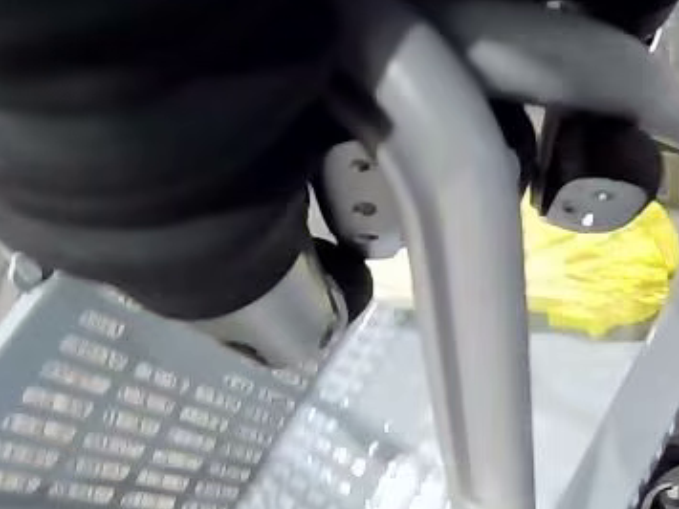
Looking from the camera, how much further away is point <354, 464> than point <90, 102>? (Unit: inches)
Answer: I'd say 12.2 in.
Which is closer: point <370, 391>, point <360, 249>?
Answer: Point <360, 249> is closer.
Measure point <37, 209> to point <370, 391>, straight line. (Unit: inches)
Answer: roughly 12.9 in
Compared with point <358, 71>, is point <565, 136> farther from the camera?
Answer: Yes
